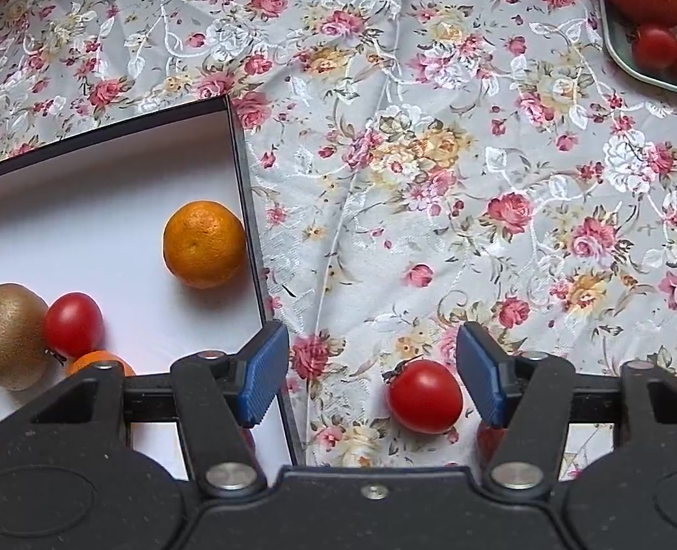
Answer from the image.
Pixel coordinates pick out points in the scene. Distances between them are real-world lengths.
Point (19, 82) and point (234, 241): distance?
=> 23 centimeters
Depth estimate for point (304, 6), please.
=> 28 centimeters
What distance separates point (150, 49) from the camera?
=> 28 centimeters
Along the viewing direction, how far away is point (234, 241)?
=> 22 centimeters
